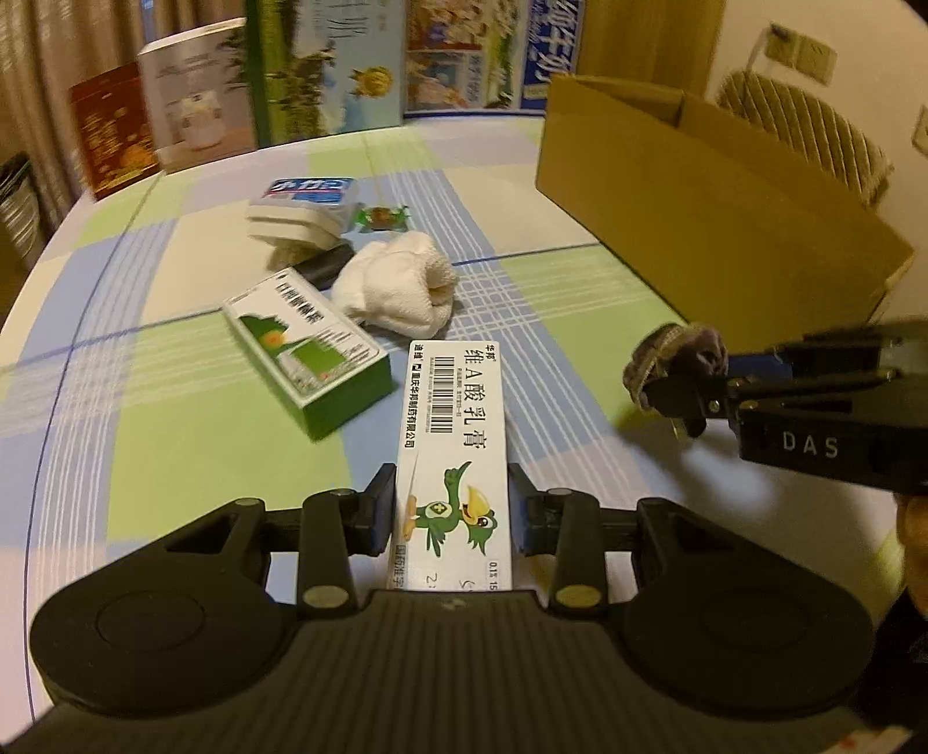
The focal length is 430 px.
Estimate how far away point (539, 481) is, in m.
0.211
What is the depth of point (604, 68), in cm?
65.2
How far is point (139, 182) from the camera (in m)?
0.426
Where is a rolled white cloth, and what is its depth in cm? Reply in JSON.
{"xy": [399, 284], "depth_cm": 23.4}
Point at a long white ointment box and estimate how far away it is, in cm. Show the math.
Location: (456, 440)
Edge pixels: (397, 466), (507, 466)
Apparent size = 507 − 397 = 110 px
Physical size ≈ 3.6 cm
Depth = focal length × physical size / apparent size = 430 × 3.6 / 110 = 14.1 cm
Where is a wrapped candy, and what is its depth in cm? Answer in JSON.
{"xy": [380, 217], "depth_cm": 34.6}
